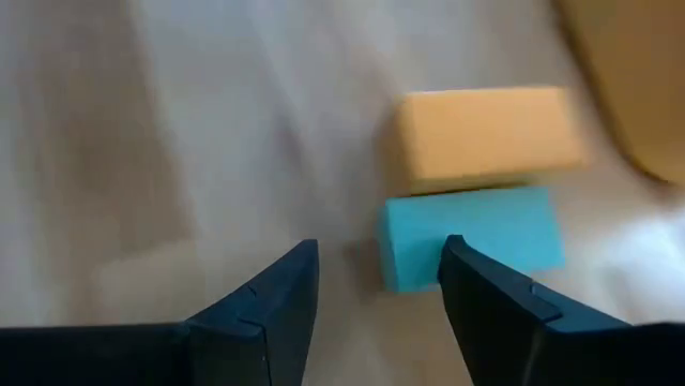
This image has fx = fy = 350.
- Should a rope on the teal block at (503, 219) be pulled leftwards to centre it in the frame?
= yes
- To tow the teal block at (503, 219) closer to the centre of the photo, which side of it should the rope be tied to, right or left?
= left
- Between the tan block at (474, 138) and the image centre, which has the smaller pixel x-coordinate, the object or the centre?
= the centre
